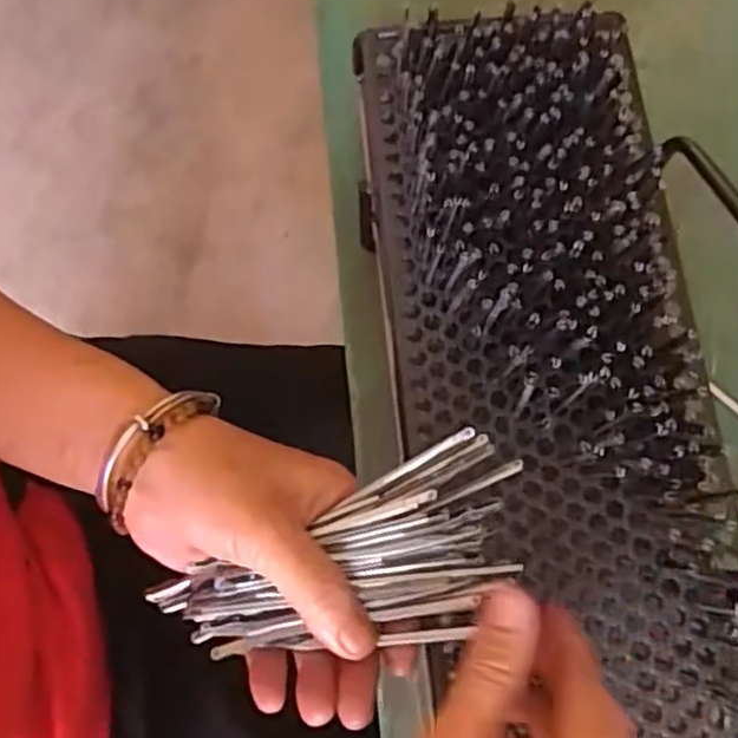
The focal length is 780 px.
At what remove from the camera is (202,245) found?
1.193m

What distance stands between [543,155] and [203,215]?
2.988ft

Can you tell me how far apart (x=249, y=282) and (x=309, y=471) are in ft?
2.976

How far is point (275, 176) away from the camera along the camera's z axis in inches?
46.23

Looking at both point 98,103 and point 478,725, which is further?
point 98,103

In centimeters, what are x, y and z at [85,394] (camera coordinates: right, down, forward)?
(-11.2, 1.0, 31.1)

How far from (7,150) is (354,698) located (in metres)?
1.098

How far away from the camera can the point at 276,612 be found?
0.303 metres

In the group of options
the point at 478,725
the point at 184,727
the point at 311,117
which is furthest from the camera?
the point at 311,117

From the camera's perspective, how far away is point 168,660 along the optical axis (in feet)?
1.459

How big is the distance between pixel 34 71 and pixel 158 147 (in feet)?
1.120

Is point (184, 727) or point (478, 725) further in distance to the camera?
point (184, 727)

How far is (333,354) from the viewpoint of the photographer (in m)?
0.564

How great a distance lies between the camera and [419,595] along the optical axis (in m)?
0.301

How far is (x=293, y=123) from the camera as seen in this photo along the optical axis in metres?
1.163

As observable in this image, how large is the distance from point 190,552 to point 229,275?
0.918 meters

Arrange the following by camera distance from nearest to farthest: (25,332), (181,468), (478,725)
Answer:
(478,725) → (181,468) → (25,332)

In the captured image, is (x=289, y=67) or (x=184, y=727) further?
(x=289, y=67)

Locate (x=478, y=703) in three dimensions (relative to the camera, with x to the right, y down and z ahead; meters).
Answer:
(0.036, 0.110, 0.260)

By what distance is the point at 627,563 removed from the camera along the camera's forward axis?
0.340 meters

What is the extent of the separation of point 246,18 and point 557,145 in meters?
0.967

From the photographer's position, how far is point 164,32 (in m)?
1.224

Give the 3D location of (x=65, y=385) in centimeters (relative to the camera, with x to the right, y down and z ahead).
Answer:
(-12.1, 0.7, 31.2)
